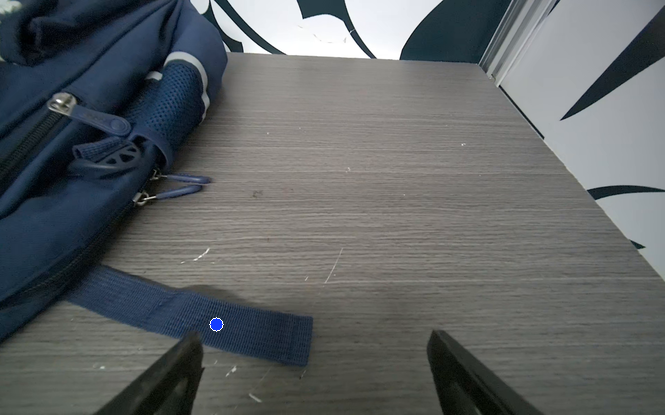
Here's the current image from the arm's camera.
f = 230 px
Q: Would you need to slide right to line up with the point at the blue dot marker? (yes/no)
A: No
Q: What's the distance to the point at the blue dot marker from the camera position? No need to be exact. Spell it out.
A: Five inches
